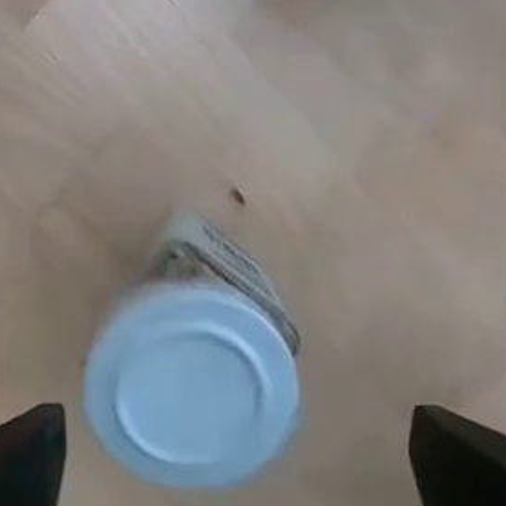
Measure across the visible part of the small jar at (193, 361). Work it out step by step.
Physical size ≈ 4.3 cm
Edge pixels: (114, 311), (295, 426)
Size in pixels = √((295 - 114)² + (426 - 311)²) = 214 px
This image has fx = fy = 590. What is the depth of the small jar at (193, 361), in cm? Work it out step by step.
Depth = focal length × physical size / size in pixels = 590 × 4.3 / 214 = 11.9 cm
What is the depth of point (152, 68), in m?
0.200
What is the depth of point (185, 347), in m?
0.117
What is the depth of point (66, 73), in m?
0.201
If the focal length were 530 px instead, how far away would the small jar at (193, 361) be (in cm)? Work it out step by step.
Depth = focal length × physical size / size in pixels = 530 × 4.3 / 214 = 10.6 cm
